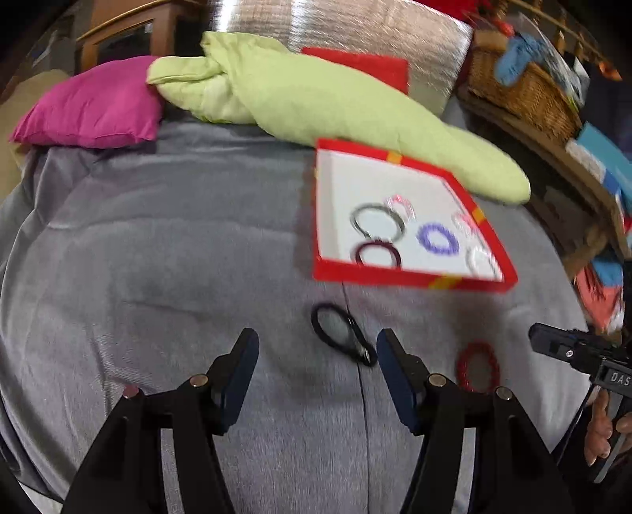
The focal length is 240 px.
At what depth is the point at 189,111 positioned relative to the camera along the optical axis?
0.348 meters

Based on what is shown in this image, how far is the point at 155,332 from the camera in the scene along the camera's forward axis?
163 millimetres

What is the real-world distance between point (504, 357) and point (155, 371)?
0.335 metres

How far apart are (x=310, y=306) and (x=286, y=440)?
111 millimetres

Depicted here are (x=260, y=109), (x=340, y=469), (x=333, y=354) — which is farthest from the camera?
(x=260, y=109)

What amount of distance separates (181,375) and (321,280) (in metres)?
0.147

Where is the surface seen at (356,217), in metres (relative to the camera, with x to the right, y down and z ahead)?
(0.050, -0.065, 0.284)

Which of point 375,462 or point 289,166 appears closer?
point 375,462

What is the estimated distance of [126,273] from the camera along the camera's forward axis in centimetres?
19.0

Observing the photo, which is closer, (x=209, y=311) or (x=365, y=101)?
(x=209, y=311)

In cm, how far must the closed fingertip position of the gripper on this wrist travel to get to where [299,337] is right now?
5.9

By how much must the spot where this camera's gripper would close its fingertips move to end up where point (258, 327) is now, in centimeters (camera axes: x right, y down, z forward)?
(-4.5, 0.9, 5.5)

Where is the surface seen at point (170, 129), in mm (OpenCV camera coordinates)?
(-290, -284, 357)

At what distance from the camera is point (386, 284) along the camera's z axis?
0.229m

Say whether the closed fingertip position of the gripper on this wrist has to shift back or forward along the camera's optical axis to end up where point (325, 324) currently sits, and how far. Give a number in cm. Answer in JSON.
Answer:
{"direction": "forward", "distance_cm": 6.6}

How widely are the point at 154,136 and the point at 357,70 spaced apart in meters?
0.394

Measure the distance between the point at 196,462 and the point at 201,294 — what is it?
17.0 cm

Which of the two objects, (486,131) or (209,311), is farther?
(486,131)

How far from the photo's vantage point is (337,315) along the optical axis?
0.669 feet

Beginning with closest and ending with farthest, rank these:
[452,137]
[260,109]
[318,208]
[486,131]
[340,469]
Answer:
[340,469], [318,208], [260,109], [452,137], [486,131]

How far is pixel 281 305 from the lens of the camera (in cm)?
20.2

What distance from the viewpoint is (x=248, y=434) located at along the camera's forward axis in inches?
5.27

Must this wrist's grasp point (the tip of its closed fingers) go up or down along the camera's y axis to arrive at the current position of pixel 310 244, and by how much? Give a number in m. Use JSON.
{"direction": "up", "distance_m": 0.063}

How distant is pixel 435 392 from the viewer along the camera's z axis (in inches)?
2.64

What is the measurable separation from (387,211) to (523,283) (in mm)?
261

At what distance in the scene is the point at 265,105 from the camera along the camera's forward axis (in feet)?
1.030

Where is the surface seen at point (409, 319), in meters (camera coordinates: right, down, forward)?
(0.087, 0.044, 0.211)
